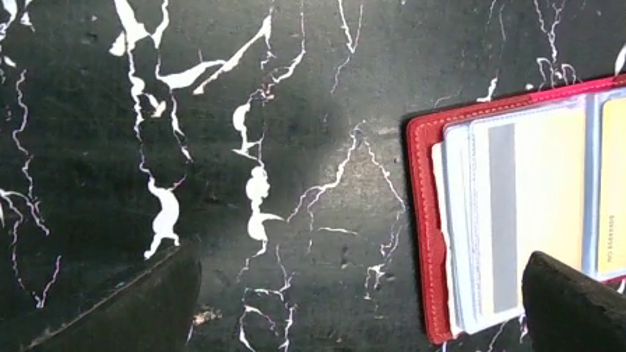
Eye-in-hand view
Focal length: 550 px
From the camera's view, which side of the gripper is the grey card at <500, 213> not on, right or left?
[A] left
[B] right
A
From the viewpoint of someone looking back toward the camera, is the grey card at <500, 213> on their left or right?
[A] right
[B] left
B
